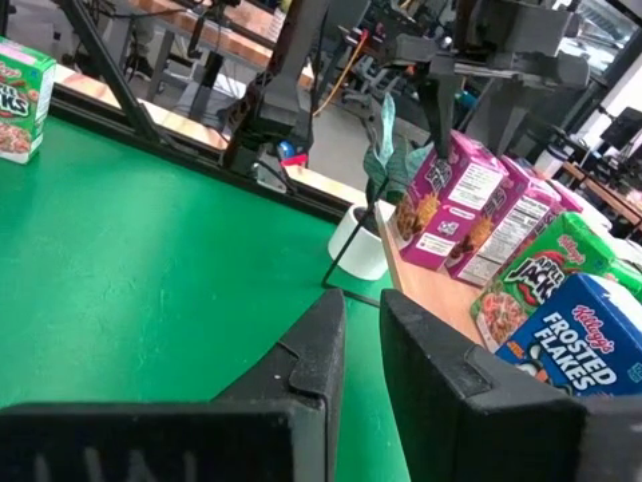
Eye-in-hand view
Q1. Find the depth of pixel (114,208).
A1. 52.8 cm.

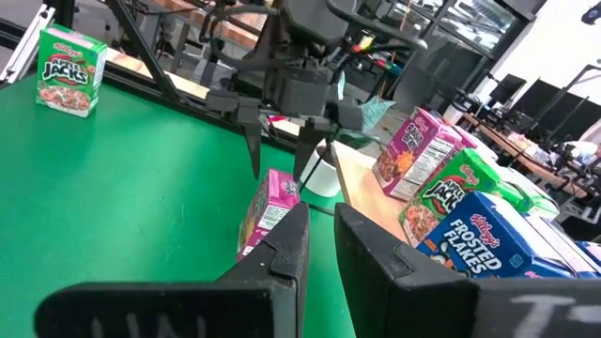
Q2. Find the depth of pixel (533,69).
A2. 437.0 cm.

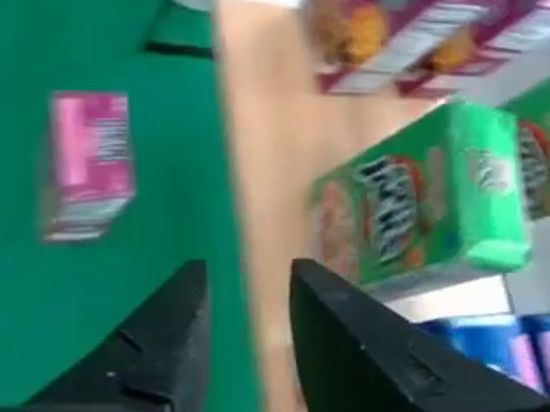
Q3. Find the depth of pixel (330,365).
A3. 8.5 cm.

